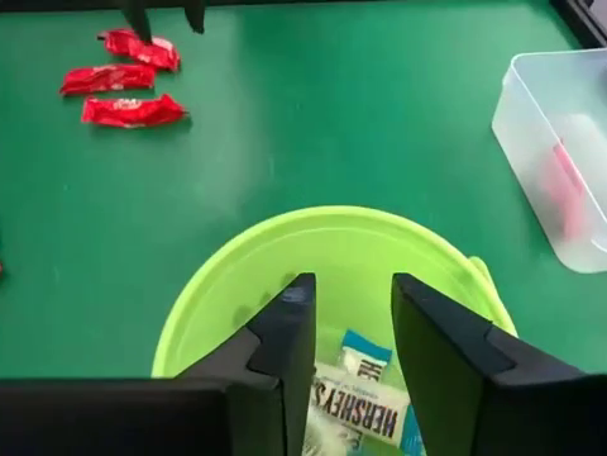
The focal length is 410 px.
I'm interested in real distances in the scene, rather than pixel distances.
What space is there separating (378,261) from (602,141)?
12.15 inches

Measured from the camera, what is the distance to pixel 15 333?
283 millimetres

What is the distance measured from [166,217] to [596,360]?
13.02 inches

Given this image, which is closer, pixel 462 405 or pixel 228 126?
pixel 462 405

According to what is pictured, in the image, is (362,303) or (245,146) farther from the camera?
(245,146)

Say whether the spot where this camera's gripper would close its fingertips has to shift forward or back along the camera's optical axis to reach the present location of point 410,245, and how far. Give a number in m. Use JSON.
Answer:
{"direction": "forward", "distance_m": 0.089}

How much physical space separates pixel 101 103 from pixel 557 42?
1.628 ft

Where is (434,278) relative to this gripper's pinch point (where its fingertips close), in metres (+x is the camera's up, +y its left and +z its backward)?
(-0.007, -0.049, -0.091)

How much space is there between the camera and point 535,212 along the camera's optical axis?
1.086 ft

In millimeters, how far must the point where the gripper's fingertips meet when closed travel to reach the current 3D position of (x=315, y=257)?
113

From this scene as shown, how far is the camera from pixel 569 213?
28.8cm

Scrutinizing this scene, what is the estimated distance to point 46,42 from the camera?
451mm

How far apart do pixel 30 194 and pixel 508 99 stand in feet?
1.332

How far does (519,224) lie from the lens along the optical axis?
1.079 feet

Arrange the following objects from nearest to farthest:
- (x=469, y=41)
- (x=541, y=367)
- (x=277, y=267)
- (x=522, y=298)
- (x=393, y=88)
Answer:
(x=541, y=367) < (x=277, y=267) < (x=522, y=298) < (x=393, y=88) < (x=469, y=41)

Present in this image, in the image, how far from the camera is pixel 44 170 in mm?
357

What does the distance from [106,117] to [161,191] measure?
0.324 ft

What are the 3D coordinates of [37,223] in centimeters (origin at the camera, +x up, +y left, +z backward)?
(0.3, 20.7, -32.8)

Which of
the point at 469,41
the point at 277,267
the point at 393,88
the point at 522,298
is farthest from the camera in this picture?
the point at 469,41

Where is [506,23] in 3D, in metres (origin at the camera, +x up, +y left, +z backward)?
(0.247, -0.245, -0.480)

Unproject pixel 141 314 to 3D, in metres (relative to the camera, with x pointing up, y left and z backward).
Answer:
(-0.060, 0.112, -0.289)

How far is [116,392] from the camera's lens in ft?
0.115

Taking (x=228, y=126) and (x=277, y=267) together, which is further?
(x=228, y=126)

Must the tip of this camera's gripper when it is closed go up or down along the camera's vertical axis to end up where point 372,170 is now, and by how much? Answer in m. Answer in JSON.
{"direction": "up", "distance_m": 0.068}

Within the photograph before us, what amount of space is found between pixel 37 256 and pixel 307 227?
23.0 cm

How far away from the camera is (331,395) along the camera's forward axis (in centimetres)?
22.8

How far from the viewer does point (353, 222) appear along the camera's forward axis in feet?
0.654
